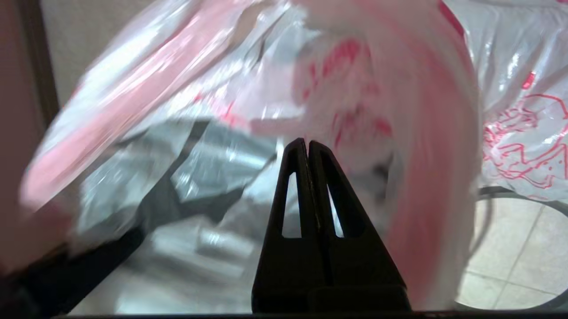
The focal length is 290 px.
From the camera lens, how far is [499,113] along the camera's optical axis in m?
0.290

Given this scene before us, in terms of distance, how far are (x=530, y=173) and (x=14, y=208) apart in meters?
0.884

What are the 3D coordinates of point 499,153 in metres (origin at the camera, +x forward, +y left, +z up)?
(0.326, -0.247, 0.009)

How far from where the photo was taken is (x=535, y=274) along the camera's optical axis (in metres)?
0.453

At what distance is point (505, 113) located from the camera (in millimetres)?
287

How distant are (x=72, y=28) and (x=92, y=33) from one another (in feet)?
0.150

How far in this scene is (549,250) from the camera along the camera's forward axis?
0.435 meters

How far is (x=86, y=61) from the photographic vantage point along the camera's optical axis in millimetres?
560

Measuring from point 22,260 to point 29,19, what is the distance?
1.634 feet

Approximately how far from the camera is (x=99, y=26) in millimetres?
523

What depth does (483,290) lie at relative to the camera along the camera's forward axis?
0.486m

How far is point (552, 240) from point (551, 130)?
240 mm

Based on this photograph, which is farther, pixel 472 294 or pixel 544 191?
pixel 472 294

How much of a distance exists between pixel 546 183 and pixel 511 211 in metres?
0.101

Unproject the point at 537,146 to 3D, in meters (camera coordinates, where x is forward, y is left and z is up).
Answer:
(0.309, -0.275, 0.016)

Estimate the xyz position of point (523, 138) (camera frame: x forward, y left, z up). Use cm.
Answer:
(30.4, -25.6, 2.5)

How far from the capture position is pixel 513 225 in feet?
1.433

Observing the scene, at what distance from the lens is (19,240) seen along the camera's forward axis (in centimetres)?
60.5

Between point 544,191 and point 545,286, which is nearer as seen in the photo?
point 544,191

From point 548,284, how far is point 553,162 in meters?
0.262
